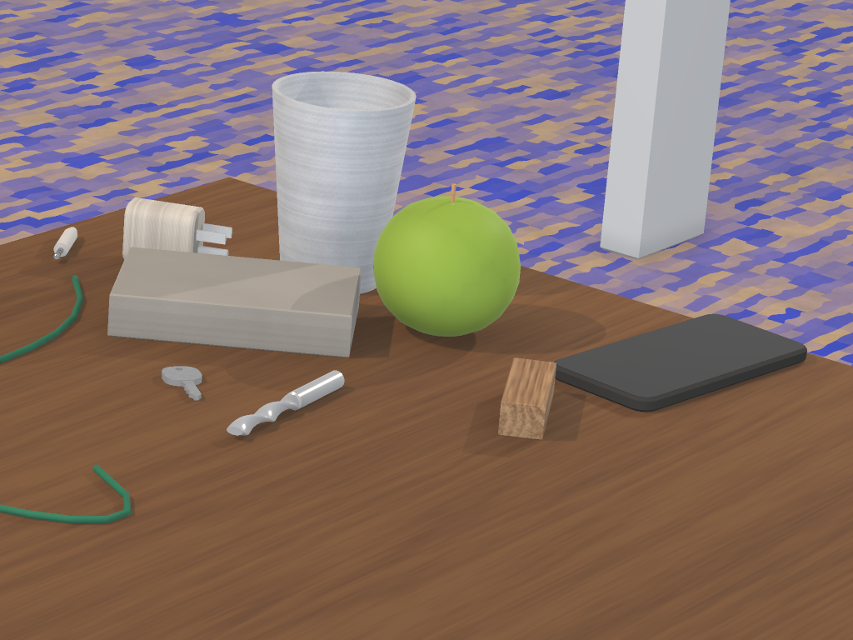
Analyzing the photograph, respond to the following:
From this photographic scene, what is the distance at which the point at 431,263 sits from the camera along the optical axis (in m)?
1.78

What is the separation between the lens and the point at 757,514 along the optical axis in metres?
1.61

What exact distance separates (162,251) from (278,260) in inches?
2.62

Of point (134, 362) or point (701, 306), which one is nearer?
point (134, 362)

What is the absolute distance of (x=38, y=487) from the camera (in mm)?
1570

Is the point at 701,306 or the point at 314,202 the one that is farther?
the point at 701,306

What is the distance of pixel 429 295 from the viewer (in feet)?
5.85

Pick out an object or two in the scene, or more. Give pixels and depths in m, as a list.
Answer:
- block (527,398): 1.685 m
- box (235,302): 1.774 m

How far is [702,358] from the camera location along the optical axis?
1.80m

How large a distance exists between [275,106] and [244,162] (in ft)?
9.98

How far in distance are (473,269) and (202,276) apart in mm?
154

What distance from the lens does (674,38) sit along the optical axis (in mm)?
4509

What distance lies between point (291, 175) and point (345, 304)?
0.11 metres

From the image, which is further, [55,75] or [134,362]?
[55,75]

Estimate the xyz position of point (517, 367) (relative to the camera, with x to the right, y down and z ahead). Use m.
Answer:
(0.049, 0.025, 1.729)

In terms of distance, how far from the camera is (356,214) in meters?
1.85

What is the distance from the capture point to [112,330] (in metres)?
1.78

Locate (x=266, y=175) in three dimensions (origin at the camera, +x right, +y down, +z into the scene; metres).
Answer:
(-0.240, -0.217, 4.836)
